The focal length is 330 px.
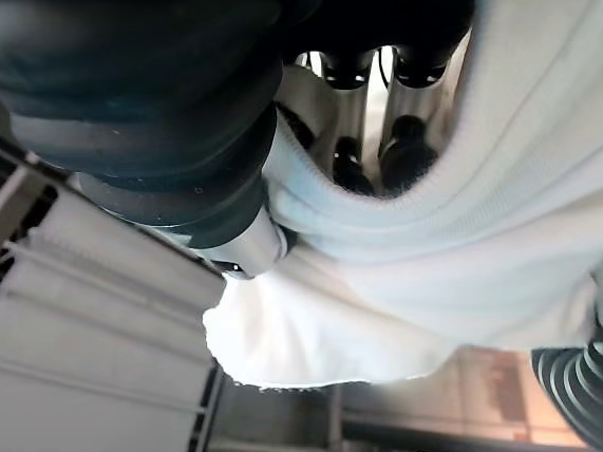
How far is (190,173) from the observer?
2.59 inches

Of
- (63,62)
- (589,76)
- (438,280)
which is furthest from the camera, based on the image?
(438,280)

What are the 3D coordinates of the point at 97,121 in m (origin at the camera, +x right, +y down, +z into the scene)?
(-0.033, -0.017, 0.054)

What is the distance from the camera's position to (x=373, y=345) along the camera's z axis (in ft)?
0.386

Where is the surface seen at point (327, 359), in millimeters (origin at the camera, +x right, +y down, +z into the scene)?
(10, 51, 125)

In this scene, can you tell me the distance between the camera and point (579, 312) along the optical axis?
0.424 ft

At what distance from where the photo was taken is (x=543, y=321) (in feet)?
0.412

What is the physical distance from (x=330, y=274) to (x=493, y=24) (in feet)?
0.236

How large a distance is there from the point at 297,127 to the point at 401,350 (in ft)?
0.277

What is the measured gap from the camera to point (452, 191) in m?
0.081

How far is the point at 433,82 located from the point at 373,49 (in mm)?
22

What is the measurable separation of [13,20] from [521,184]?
0.100 meters

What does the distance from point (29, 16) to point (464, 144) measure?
0.256 feet

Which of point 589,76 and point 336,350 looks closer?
point 589,76

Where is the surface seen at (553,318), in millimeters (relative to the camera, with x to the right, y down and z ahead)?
(96, 35, 127)

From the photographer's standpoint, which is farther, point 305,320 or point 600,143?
point 305,320

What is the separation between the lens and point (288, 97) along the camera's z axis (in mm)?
86

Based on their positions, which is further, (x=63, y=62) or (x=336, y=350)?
(x=336, y=350)

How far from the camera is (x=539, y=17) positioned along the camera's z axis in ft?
0.208

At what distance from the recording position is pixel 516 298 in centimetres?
10.8

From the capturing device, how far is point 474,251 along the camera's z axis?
0.283 ft

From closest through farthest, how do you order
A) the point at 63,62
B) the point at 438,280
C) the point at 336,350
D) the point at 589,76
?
the point at 63,62, the point at 589,76, the point at 438,280, the point at 336,350

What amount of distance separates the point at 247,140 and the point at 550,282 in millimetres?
100
